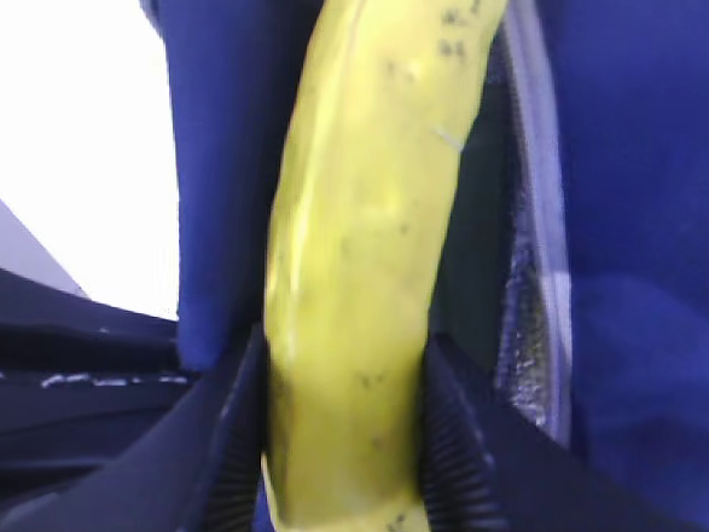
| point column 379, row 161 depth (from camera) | 100 mm. |
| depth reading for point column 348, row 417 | 101 mm. |
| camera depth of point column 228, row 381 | 95 mm. |
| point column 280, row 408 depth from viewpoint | 104 mm. |
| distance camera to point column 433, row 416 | 102 mm. |
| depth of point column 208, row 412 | 86 mm. |
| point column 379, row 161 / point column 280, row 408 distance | 46 mm. |
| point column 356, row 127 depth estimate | 100 mm. |
